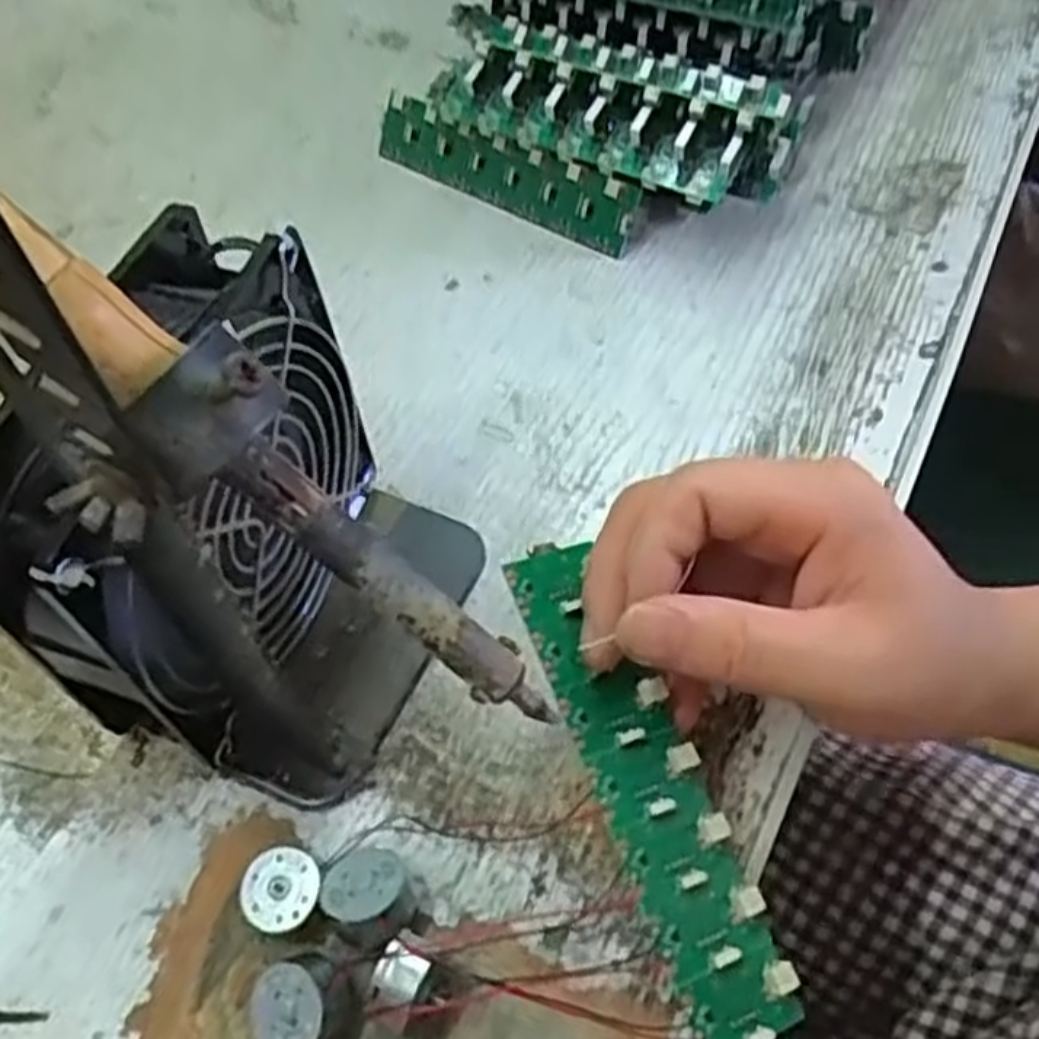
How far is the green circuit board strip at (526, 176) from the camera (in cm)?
44.8
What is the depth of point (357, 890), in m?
0.270
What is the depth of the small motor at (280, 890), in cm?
28.6
